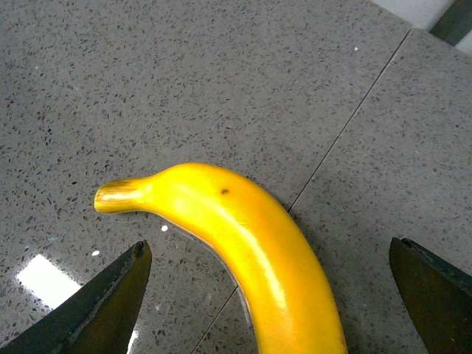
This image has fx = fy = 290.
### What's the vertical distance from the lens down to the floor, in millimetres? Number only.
165

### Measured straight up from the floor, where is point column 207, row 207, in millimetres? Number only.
35

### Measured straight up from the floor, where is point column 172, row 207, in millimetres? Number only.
28

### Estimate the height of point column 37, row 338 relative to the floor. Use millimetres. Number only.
98

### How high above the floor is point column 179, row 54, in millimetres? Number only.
0

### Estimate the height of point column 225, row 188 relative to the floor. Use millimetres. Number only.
35

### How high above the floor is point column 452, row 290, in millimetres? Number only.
90

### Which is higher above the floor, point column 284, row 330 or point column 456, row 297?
point column 456, row 297

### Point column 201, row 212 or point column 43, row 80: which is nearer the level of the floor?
point column 43, row 80

